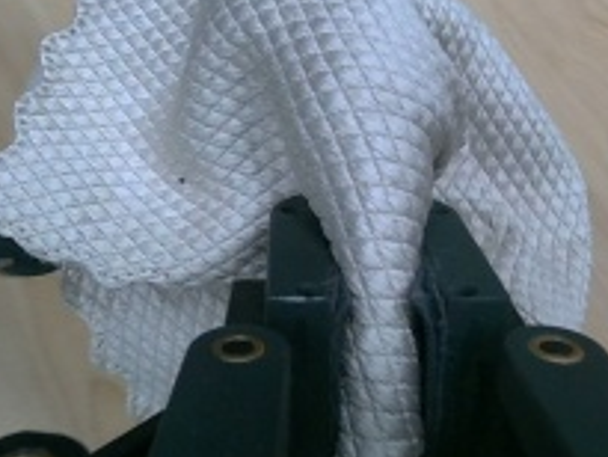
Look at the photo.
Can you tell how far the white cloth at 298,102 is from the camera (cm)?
9.1 cm

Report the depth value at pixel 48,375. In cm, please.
23.3 cm

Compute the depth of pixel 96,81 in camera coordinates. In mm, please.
123 mm

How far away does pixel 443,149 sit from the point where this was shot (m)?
0.102 m

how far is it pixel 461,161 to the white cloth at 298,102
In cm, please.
3.6 cm

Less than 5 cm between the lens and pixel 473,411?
no

